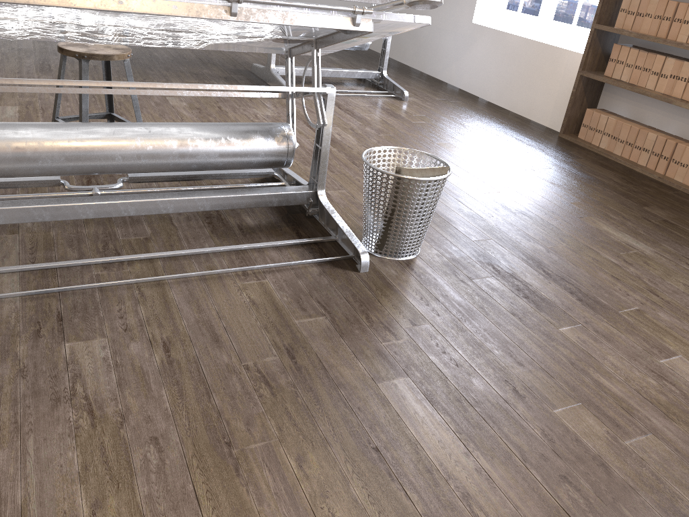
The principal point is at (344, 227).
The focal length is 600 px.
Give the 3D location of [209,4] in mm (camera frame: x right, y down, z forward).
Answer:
(-382, -631, 1686)

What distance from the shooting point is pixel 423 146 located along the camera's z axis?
12.5ft

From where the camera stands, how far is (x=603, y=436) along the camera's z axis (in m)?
1.61

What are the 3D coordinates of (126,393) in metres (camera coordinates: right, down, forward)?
(-0.55, 0.42, 1.51)

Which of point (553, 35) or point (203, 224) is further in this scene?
point (553, 35)

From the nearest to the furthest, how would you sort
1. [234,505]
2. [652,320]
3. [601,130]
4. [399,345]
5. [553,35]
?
[234,505] → [399,345] → [652,320] → [601,130] → [553,35]

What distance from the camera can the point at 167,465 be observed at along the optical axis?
1.33 meters

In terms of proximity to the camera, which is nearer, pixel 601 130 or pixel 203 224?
pixel 203 224

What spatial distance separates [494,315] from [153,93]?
1.56 m

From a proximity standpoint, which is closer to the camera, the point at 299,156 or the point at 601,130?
the point at 299,156

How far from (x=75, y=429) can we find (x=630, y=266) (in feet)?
7.41

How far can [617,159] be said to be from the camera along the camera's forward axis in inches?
162

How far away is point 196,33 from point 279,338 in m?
1.16

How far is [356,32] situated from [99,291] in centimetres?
120

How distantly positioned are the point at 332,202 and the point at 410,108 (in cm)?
213

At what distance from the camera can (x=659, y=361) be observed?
1.97 meters

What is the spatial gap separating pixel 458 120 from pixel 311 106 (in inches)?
44.6

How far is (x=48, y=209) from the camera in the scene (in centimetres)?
208

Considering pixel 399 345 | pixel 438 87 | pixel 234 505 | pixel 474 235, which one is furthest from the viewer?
pixel 438 87

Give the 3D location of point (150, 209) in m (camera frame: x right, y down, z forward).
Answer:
(-0.73, -0.07, 2.24)

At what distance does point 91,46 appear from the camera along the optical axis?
2.71m

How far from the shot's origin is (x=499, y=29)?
17.0 ft

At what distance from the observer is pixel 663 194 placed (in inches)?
141
